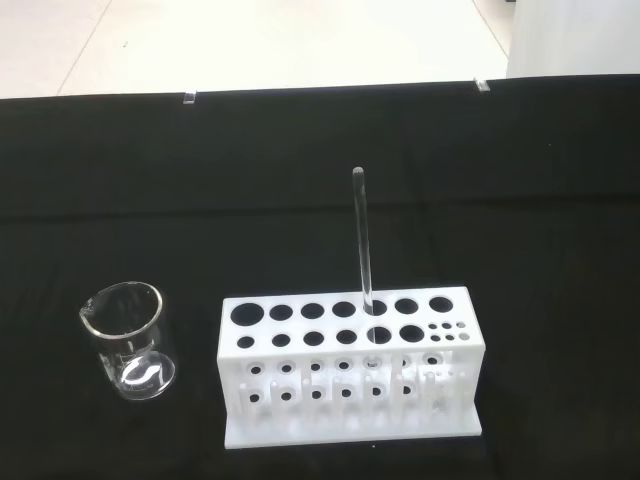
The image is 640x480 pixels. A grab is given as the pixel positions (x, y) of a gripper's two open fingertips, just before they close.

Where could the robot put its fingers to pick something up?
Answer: [[78, 346], [177, 312]]

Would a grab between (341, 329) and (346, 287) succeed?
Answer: No

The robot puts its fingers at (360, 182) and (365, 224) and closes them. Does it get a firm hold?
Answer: Yes

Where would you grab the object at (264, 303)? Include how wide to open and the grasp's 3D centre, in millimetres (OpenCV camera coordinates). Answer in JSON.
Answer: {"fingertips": [[348, 191], [351, 215]], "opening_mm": 30, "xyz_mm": [21, -28, 461]}

